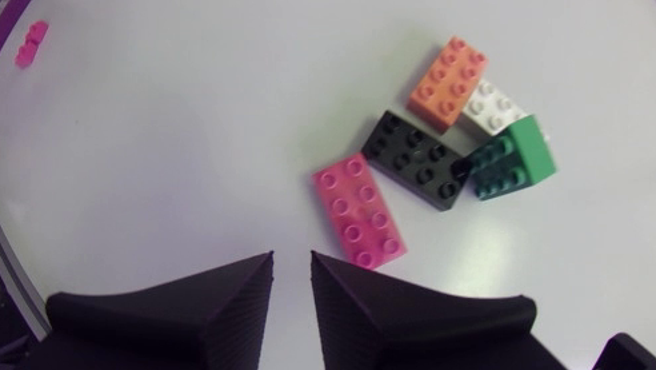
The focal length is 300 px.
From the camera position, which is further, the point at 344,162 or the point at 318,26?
the point at 318,26

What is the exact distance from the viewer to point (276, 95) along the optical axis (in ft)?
0.66

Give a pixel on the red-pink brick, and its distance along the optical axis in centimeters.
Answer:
(358, 211), 16.7 centimeters

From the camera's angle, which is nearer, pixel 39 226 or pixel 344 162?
pixel 344 162

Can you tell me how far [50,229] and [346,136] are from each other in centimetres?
28.9

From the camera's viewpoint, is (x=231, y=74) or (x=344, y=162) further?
(x=231, y=74)

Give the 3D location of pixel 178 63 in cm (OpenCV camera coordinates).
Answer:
(-12.1, -10.0, 21.4)

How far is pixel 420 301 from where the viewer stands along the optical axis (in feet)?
0.22

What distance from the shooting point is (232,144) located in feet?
0.65

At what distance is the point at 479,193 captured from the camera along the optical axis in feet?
0.57

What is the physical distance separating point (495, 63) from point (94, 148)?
342 millimetres

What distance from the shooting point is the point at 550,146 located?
0.601ft

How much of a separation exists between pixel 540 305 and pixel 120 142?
0.35 m

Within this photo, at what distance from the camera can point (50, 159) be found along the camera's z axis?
0.21 metres

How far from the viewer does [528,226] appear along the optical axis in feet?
0.58

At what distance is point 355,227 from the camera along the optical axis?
165 millimetres

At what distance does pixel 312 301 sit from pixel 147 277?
12.3 centimetres

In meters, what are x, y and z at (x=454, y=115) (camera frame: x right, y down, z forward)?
(0.077, -0.041, 0.171)
